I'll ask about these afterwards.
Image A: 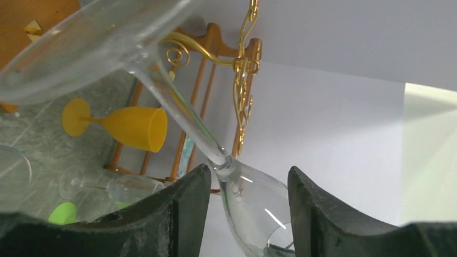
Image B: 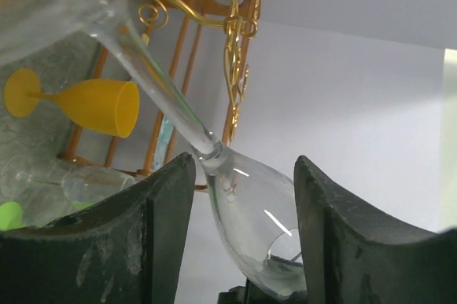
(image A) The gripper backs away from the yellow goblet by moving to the right.
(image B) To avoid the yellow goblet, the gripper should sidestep right.
